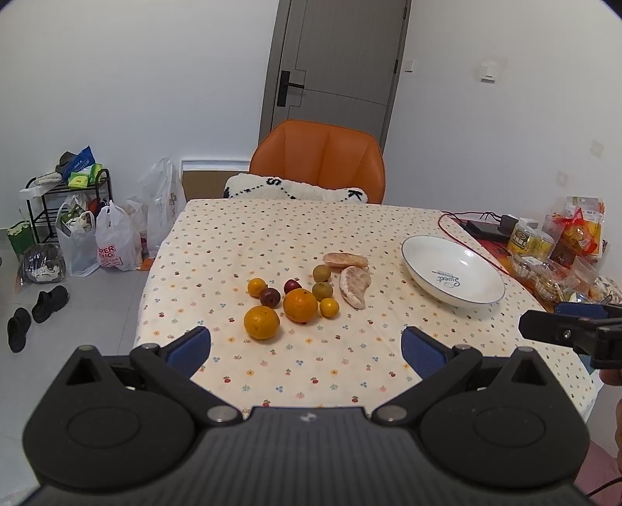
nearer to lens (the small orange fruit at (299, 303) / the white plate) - the small orange fruit
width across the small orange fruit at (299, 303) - 1.6 inches
